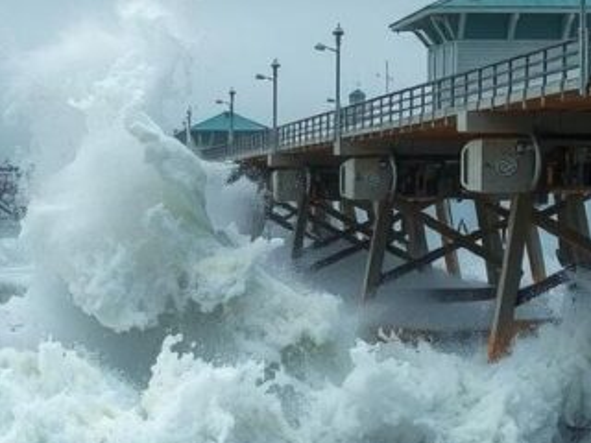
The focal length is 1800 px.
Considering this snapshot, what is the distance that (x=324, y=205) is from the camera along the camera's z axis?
38.9 meters

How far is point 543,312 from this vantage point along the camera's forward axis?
95.8 ft

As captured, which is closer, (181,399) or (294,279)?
(181,399)

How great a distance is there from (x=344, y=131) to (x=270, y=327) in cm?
899

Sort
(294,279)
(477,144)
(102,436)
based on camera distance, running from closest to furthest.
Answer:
(102,436) < (477,144) < (294,279)

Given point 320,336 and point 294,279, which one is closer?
point 320,336

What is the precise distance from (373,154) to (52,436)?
11.5 m

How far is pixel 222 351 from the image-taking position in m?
21.1

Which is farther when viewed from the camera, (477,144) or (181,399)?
(477,144)

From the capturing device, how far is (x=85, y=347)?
850 inches

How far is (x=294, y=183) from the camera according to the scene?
38.1 meters

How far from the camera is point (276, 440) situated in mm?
17585

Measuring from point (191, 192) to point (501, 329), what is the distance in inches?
176

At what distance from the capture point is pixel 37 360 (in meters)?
19.5

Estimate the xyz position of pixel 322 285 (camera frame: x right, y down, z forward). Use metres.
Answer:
(0.53, 1.27, 35.85)

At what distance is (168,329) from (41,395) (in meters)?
2.86

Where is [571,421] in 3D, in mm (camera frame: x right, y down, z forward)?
(2856, 2071, 18486)

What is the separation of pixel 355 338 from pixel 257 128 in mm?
50735

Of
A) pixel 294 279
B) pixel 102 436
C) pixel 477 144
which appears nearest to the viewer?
pixel 102 436

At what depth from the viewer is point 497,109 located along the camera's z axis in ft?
67.2

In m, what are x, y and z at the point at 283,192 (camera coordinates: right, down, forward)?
(-0.26, -0.61, 38.56)

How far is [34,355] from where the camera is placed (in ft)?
64.7

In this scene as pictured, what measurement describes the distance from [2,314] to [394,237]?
28.9ft
